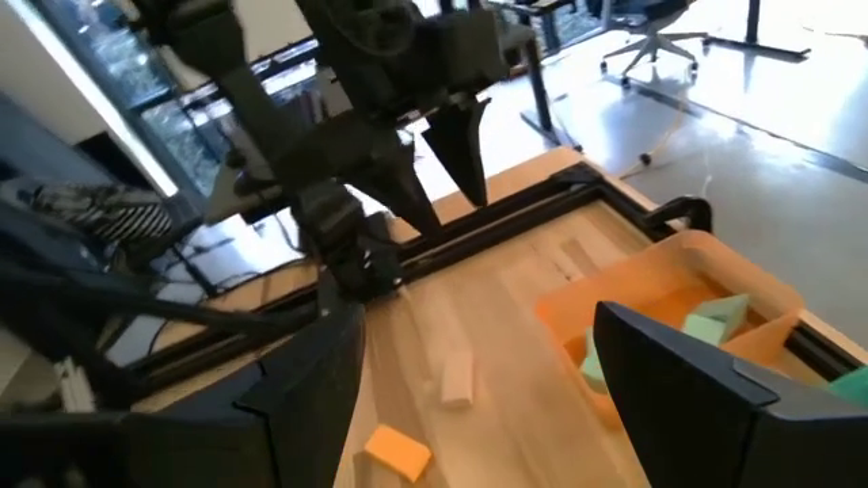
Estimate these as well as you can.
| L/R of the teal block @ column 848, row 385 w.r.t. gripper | right |
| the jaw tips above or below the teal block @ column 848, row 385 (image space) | above |
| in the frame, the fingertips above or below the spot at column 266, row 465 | above |
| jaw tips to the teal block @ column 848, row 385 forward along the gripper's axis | 5.9 inches |
